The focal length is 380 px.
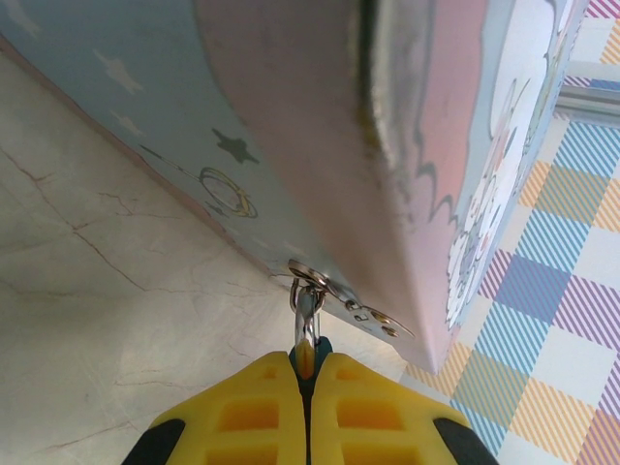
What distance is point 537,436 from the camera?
55.9 centimetres

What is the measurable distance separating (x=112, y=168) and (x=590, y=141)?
791 millimetres

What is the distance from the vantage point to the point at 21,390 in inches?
3.63

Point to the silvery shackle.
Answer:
(305,310)

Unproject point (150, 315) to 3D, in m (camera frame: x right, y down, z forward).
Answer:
(-0.048, 0.025, 0.118)

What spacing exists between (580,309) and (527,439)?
0.702 ft

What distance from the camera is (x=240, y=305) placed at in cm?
15.8

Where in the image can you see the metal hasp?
(349, 305)

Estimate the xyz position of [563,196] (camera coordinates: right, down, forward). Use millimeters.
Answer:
(442, -64, 643)

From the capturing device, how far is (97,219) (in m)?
0.093

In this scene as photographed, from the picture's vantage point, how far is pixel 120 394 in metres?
0.120

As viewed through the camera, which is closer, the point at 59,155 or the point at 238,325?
the point at 59,155

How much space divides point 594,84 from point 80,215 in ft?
2.642

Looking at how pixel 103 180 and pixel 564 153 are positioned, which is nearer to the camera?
pixel 103 180

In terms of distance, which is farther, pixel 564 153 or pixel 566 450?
pixel 564 153

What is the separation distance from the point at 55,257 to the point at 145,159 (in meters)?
0.031

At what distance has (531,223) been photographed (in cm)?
65.0

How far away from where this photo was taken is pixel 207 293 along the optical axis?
0.137 m

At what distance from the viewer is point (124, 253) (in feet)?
0.336

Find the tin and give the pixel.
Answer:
(291, 116)
